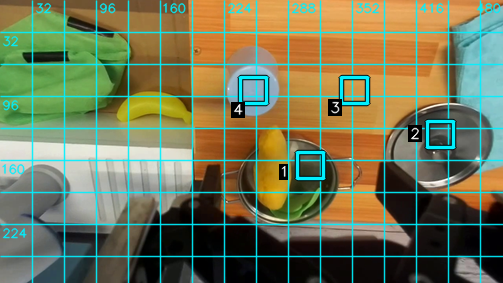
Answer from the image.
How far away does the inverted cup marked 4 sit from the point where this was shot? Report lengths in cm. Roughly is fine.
21 cm.
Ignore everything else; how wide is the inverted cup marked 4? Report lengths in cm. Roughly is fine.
4 cm.
